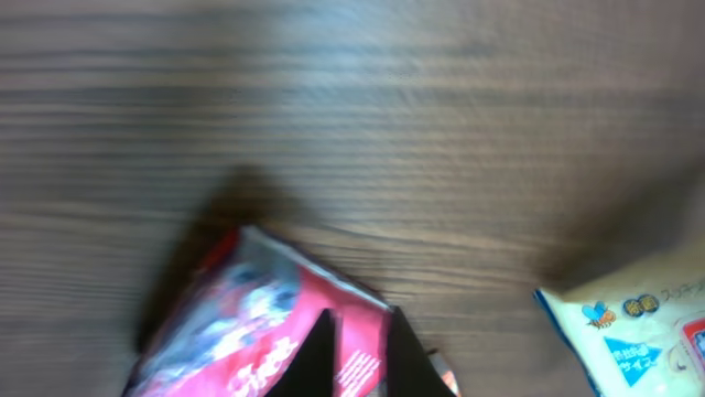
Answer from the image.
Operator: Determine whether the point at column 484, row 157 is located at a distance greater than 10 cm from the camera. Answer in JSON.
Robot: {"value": true}
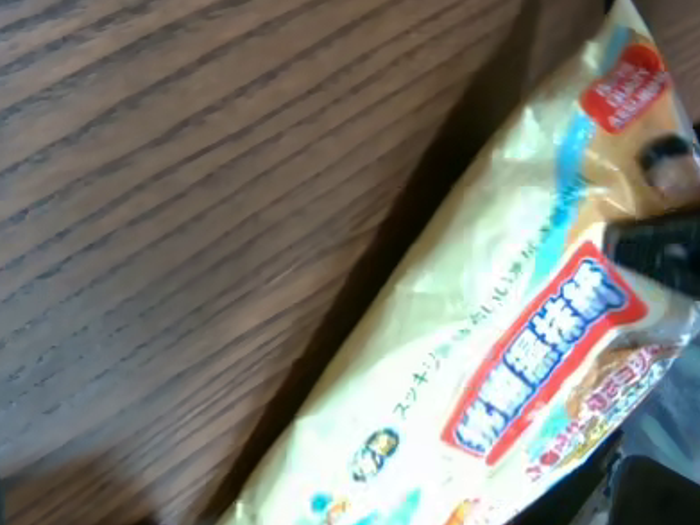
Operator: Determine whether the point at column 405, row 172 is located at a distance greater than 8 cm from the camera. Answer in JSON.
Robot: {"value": true}
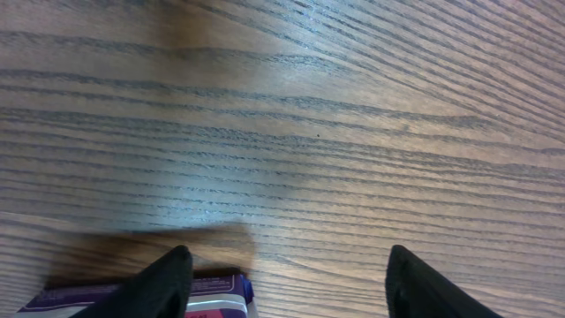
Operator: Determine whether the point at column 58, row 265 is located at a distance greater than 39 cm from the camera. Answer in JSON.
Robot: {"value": false}
